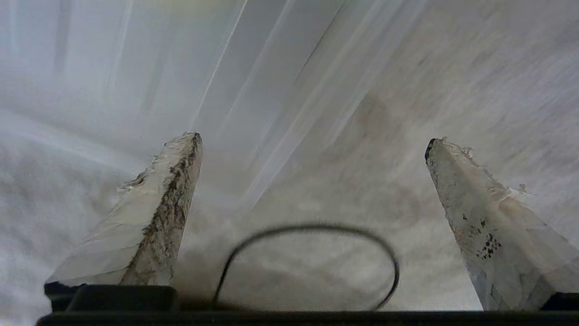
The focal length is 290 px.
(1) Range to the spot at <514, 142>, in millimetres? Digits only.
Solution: 227
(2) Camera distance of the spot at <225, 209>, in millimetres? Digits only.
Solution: 307
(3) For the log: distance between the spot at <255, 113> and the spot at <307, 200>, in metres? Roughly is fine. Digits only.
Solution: 0.11
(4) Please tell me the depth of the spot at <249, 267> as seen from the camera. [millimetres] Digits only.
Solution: 389
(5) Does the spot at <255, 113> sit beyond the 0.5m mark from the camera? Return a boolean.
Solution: False
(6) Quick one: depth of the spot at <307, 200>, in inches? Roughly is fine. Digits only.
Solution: 11
